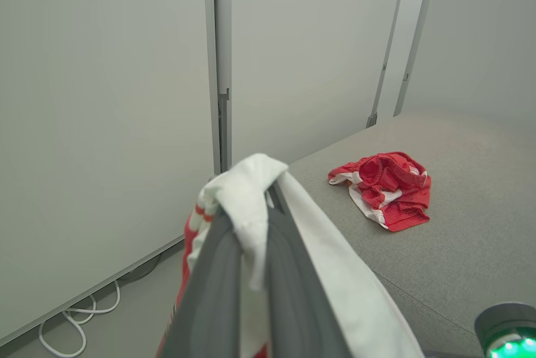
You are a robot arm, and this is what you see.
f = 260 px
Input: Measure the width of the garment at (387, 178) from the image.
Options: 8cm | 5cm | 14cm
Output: 14cm
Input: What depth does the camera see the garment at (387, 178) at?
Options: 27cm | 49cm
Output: 49cm
